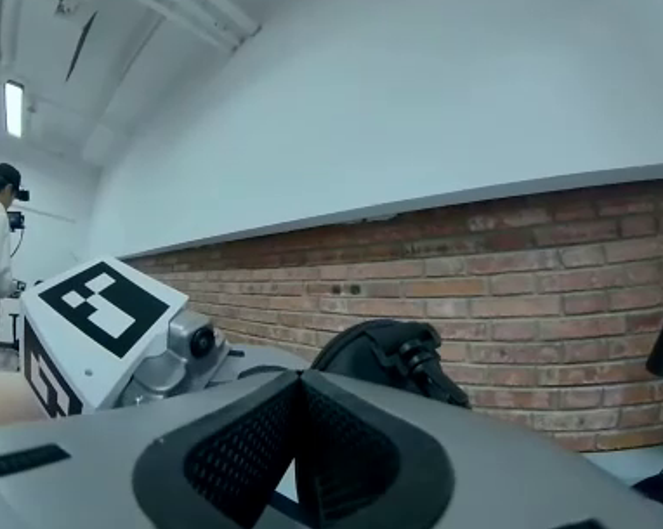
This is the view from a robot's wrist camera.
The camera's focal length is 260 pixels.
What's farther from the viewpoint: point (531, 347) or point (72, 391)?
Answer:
point (531, 347)
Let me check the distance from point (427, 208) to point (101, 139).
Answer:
382.5 centimetres
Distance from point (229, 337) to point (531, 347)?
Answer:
113.7 centimetres
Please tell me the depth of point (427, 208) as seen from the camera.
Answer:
78.0 centimetres
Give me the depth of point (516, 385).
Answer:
58.5 centimetres
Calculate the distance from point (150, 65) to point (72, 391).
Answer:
279.1 centimetres
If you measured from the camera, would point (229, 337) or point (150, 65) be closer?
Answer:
point (229, 337)
